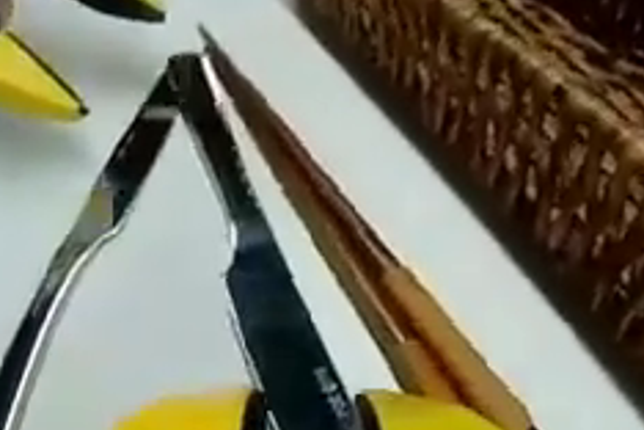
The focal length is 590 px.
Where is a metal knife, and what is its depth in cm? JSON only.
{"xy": [312, 412], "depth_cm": 12.3}
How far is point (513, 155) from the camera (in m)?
0.14
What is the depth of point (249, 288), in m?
0.15
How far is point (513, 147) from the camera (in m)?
0.14
